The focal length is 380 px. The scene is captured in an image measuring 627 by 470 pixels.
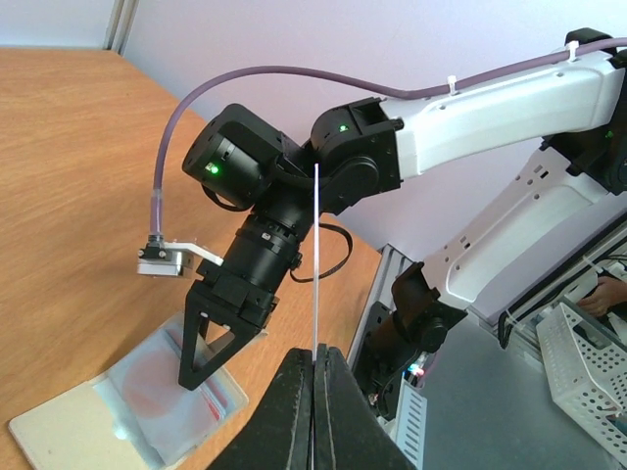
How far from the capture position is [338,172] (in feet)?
0.968

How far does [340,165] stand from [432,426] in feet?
1.283

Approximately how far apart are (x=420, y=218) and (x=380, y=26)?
360mm

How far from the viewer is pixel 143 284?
0.425 meters

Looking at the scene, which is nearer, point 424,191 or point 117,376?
point 117,376

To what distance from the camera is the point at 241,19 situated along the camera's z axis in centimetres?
71.1

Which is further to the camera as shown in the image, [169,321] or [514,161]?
[514,161]

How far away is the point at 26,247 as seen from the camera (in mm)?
381

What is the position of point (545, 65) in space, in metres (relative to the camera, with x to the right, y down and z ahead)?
(0.191, -0.136, 0.309)

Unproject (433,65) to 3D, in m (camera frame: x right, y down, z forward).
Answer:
(0.208, -0.283, 0.645)

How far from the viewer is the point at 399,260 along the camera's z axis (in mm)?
793

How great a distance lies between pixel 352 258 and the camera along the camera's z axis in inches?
27.86

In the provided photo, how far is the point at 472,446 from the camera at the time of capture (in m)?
0.510

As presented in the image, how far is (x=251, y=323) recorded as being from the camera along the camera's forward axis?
0.307 m

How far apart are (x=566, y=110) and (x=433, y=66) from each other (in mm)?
386

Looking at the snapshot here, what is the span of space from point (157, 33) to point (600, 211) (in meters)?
0.908

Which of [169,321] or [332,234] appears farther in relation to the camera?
[332,234]

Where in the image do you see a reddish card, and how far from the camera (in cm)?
[147,380], 32.8 cm
